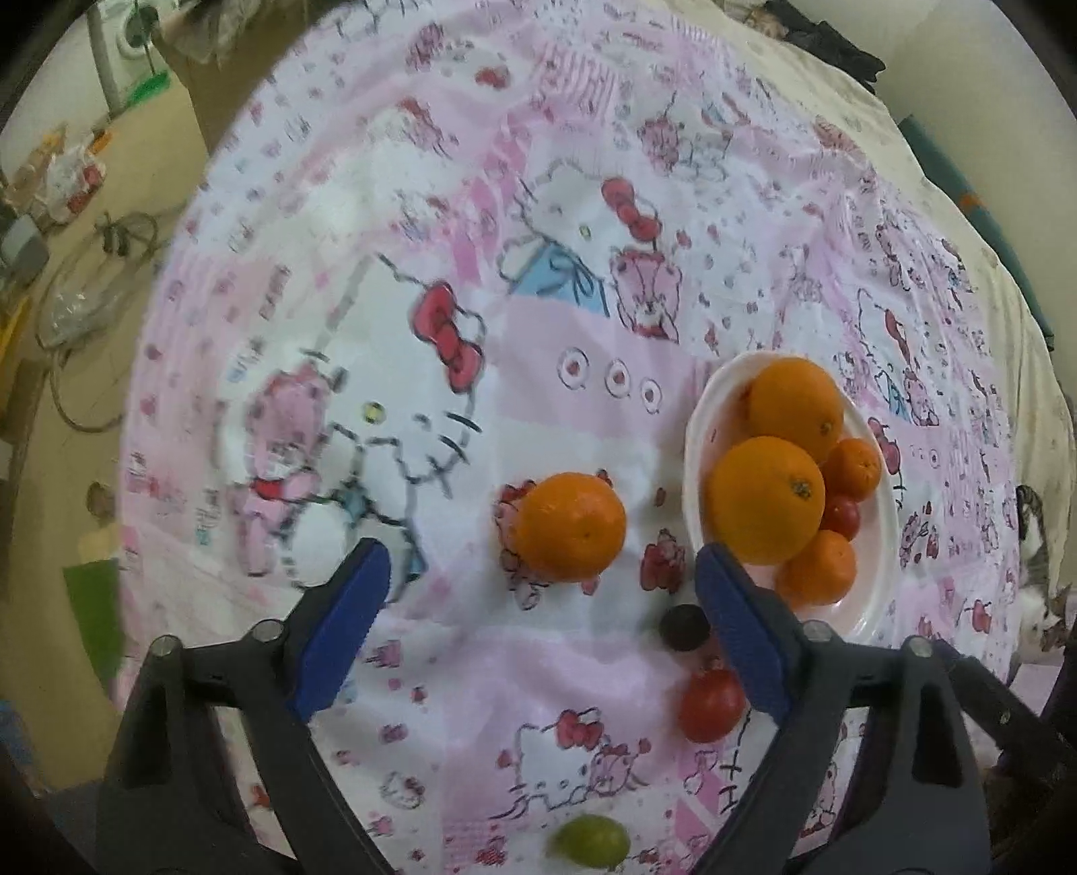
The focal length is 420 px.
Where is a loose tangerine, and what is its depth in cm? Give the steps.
Pixel: (571, 526)
Endpoints: (529, 569), (611, 486)
Apparent span = sqrt((611 - 529)^2 + (569 - 486)^2) = 117 px
Real span: about 4.4 cm
Distance = focal length * real span / apparent span = 420 * 4.4 / 117 = 15.8 cm
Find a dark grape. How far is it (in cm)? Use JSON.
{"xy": [684, 626], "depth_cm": 16.3}
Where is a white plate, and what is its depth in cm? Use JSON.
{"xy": [693, 431], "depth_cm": 18.8}
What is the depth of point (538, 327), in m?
0.19
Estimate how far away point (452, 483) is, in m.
0.16
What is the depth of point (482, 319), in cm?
18.1
